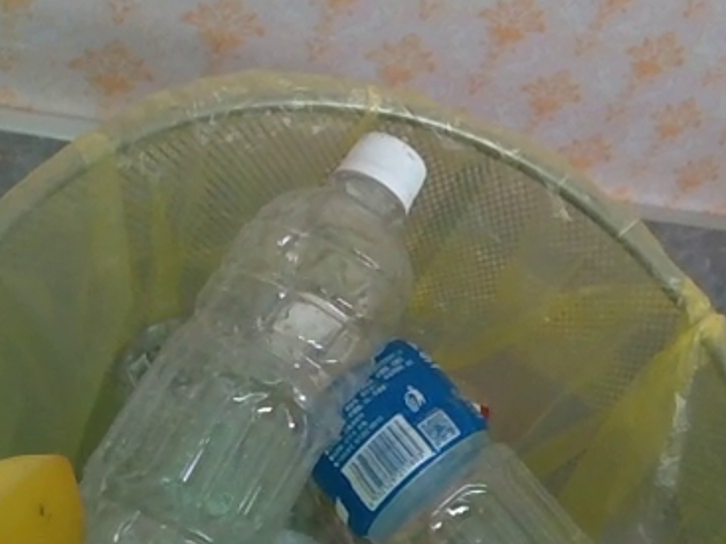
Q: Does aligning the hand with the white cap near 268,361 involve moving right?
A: no
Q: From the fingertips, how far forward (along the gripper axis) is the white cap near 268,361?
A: about 120 mm
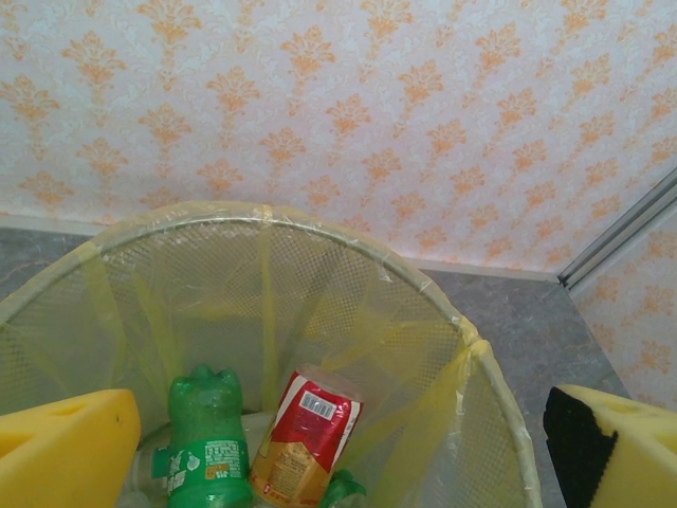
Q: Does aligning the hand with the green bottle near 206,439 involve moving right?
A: no
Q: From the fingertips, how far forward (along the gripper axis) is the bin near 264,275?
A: about 183 mm
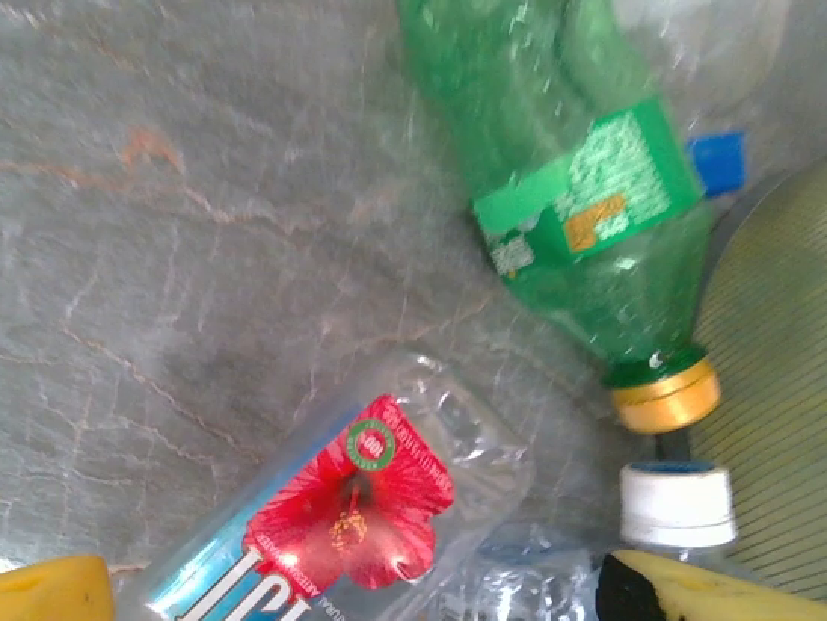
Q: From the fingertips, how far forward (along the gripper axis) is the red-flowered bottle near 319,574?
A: about 39 mm
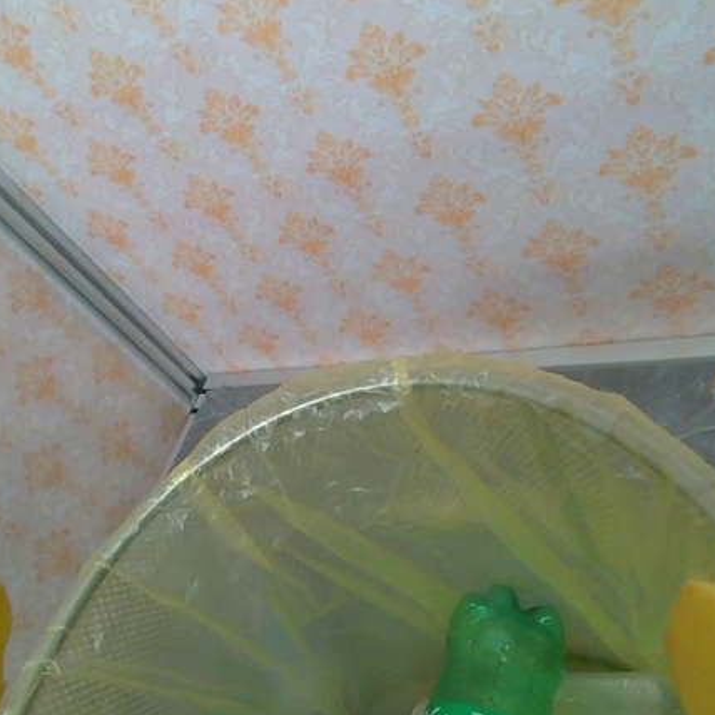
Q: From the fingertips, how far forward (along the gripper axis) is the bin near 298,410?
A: about 161 mm
